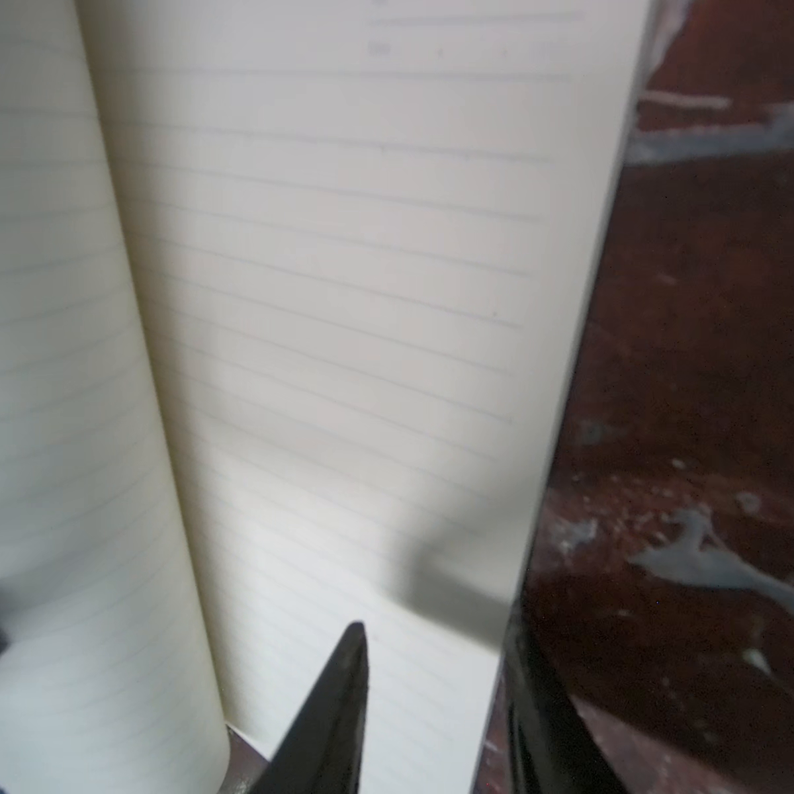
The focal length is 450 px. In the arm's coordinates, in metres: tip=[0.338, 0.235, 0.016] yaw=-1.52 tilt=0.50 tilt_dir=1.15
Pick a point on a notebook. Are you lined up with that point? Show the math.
Notebook: at (203, 246)
Spot straight below the gripper: (452, 618)
Error right in the image ~ -0.052 m
Error up in the image ~ 0.077 m
Image right, in the arm's axes = (cos(yaw), sin(yaw)) = (cos(-1.52), sin(-1.52)) = (0.051, -0.999)
Image up, in the arm's axes = (-sin(yaw), cos(yaw)) = (0.999, 0.051)
Move = error right * image right + error up * image up = -0.052 * (0.051, -0.999) + 0.077 * (0.999, 0.051) = (0.074, 0.056) m
Goal = tip + move = (0.338, 0.235) + (0.074, 0.056) = (0.412, 0.291) m
Distance to move = sqrt(0.074**2 + 0.056**2) = 0.093 m
Lined up (within 0.02 m)? 0.093 >= 0.02, so no
